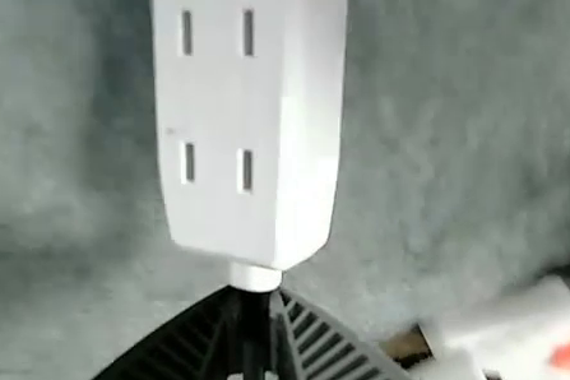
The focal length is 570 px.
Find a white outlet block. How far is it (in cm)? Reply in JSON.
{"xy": [245, 119], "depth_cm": 9.6}
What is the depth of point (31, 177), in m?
0.135
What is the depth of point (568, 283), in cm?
22.2
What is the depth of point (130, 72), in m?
0.122
